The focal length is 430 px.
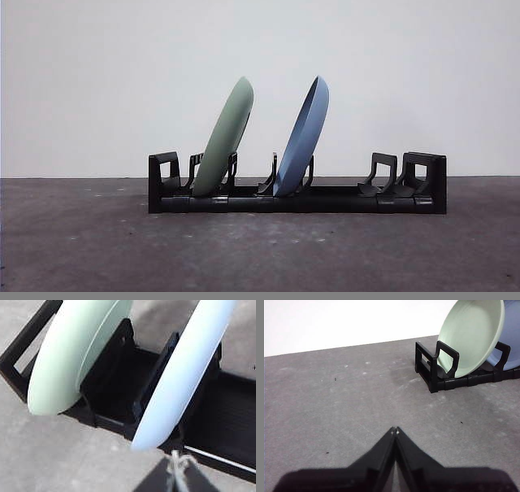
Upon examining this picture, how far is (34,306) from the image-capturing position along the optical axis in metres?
0.64

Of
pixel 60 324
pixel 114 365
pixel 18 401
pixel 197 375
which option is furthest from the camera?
pixel 18 401

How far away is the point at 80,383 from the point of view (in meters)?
0.44

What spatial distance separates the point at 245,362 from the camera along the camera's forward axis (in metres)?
0.51

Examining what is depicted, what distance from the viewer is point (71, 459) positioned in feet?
1.62

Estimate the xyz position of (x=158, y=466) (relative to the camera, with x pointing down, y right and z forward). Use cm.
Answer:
(2.0, 0.8, 12.1)

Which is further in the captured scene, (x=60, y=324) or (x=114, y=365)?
(x=114, y=365)

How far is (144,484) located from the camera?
0.355 ft

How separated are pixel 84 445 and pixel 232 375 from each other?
0.610ft

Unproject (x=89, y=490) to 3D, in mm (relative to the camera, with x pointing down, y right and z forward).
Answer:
(100, -40, 469)

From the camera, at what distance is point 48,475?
1.605 feet

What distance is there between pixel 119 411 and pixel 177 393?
179mm

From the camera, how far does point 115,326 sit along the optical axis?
46.0 centimetres

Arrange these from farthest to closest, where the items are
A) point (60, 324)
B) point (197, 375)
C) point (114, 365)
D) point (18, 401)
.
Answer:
point (18, 401) → point (114, 365) → point (60, 324) → point (197, 375)

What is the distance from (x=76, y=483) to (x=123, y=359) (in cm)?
15.3

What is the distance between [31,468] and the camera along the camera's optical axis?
0.50m

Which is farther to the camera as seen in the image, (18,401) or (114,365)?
(18,401)

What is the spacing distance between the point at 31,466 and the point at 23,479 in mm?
15

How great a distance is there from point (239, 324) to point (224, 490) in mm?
222

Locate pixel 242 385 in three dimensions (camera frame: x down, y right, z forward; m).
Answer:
(-0.012, 0.128, 0.474)

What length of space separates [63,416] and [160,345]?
0.15 metres

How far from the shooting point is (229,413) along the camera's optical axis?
46.7 cm

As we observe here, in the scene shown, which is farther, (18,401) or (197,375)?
(18,401)
